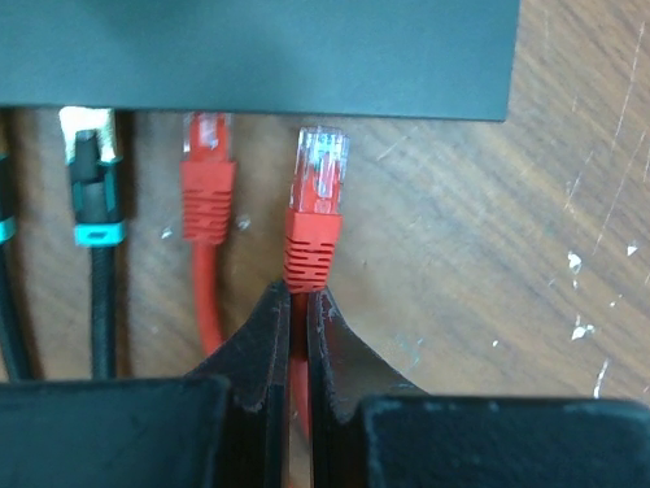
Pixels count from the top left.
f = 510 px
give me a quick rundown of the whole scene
A gripper is holding a red network cable by its boot, with the clear plug pointing at a dark box at the top of the frame. Another red cable and black cables with light blue bands run up to the box on the left. Everything sits on a scuffed wood-grain surface.
Looking at this photo, what's the depth of the switch at (203, 1) (inches)?
4.1 in
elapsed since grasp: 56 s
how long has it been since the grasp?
56 s
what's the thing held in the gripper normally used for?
It's a network cable, normally used to connect devices to a wired network.
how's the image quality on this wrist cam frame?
It's a bit soft and grainy, but the lighting is good enough to make out the main objects.
